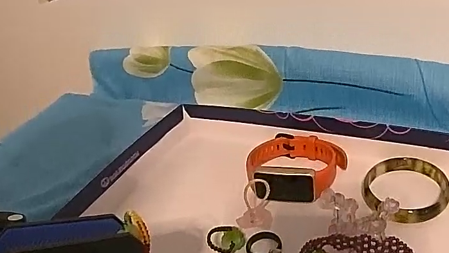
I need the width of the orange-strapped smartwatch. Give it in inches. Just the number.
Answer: 2.7
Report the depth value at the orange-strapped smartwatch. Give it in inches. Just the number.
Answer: 10.4
